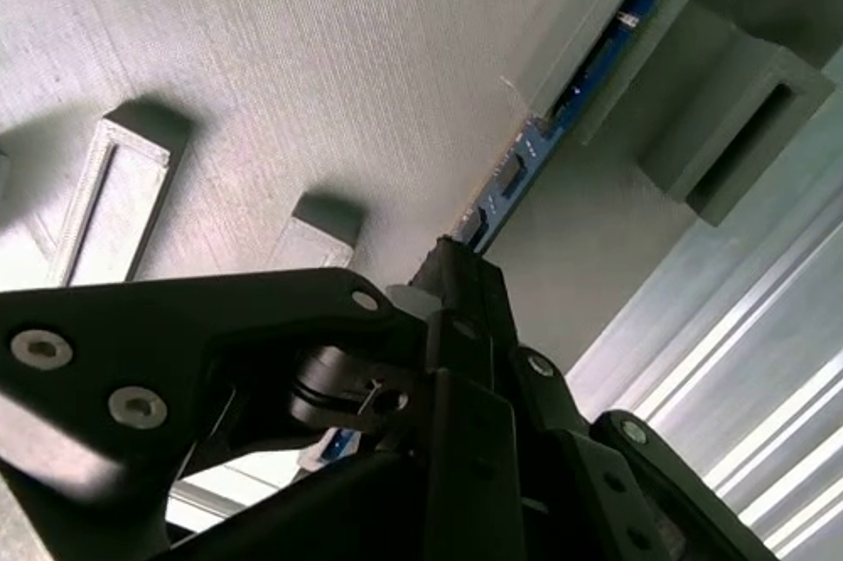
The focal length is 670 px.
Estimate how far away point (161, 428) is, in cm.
7.3
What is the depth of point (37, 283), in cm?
18.4
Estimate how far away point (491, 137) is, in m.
0.160
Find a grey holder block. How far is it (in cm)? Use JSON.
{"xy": [756, 100], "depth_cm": 13.1}
